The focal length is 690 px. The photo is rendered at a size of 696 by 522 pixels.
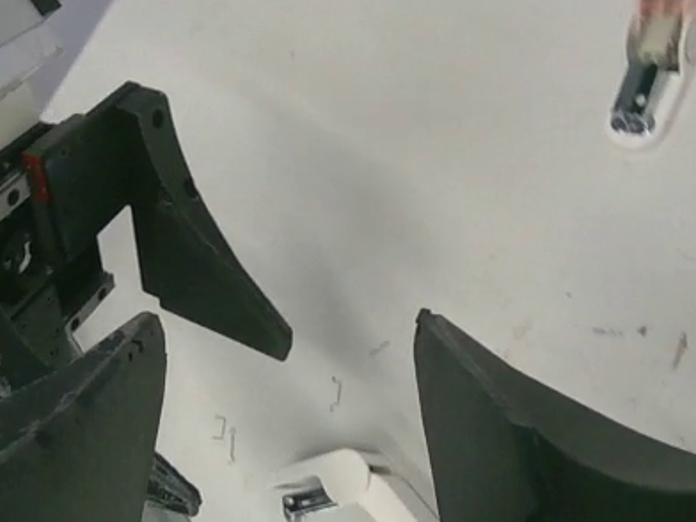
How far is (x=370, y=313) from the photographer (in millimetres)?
381

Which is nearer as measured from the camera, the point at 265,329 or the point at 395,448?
the point at 265,329

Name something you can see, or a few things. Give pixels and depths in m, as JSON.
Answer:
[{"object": "white stapler", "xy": [375, 499], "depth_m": 0.328}]

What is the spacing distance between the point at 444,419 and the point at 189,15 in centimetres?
53.9

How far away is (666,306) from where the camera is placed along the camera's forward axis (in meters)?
0.300

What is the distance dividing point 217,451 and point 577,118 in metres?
0.273

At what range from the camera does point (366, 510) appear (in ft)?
1.134

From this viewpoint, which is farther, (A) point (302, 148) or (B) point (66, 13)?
(B) point (66, 13)

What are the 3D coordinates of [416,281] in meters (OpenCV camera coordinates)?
(0.036, 0.011, 0.372)

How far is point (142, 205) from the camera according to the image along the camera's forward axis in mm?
281

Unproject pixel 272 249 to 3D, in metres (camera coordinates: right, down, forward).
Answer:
(-0.048, -0.008, 0.438)

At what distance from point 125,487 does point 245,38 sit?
46.6 centimetres

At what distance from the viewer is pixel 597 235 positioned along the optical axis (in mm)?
325

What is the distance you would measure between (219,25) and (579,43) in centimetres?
30.5

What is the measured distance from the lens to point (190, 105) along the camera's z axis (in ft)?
1.765

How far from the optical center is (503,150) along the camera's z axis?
0.367 meters

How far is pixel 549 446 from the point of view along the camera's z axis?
8.2 cm

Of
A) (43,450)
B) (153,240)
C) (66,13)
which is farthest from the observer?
(66,13)
